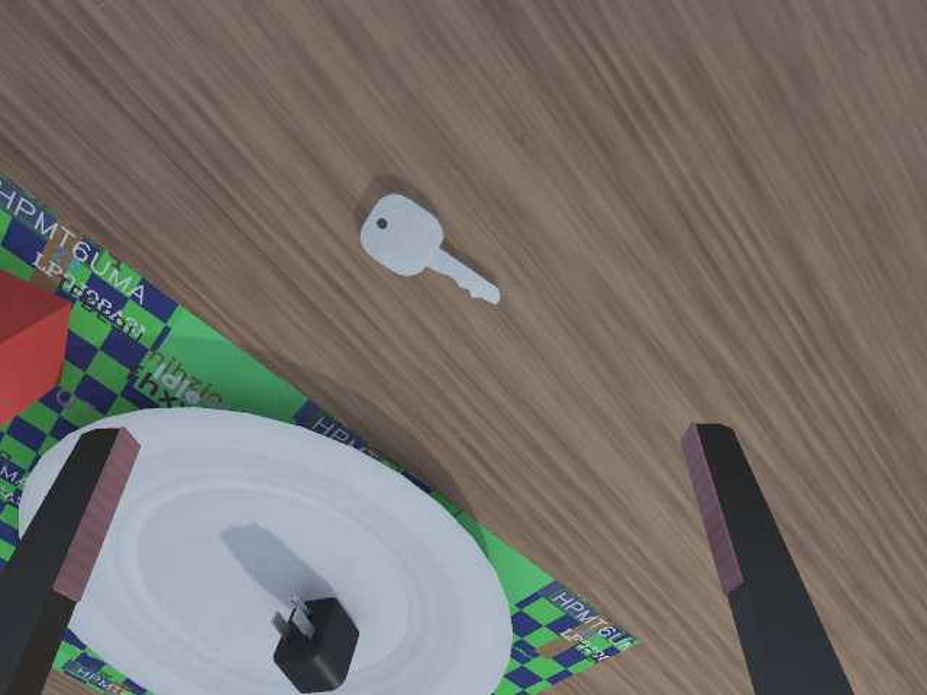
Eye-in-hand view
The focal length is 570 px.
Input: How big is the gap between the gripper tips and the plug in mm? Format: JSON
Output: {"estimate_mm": 225}
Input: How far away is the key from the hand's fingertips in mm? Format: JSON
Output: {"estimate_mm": 108}
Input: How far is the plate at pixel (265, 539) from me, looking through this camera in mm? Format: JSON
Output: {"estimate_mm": 295}
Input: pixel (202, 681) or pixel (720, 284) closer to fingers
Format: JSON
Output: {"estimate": "pixel (720, 284)"}
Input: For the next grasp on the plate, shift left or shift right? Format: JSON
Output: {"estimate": "left"}
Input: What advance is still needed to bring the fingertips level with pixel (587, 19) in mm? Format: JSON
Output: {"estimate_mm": 123}
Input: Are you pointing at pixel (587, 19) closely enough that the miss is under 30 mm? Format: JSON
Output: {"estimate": false}
